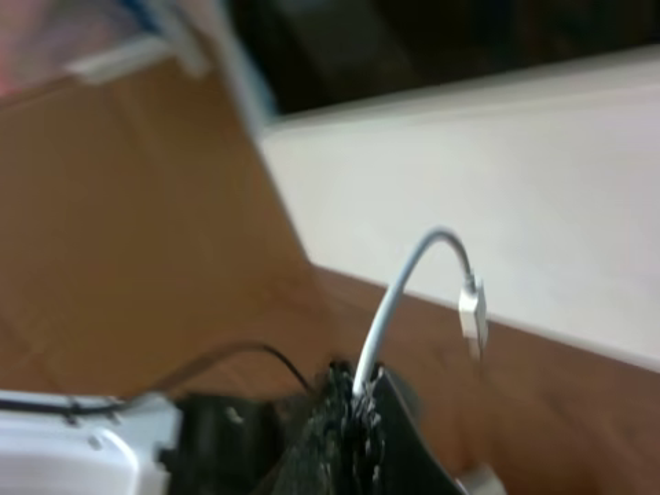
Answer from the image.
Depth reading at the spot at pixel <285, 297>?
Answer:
1.097 metres
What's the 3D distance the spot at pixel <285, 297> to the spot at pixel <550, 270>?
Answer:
0.652 metres
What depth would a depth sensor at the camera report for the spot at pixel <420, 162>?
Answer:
0.691 metres
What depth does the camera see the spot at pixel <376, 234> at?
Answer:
0.894 metres
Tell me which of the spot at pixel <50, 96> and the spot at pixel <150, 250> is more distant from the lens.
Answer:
the spot at pixel <150, 250>
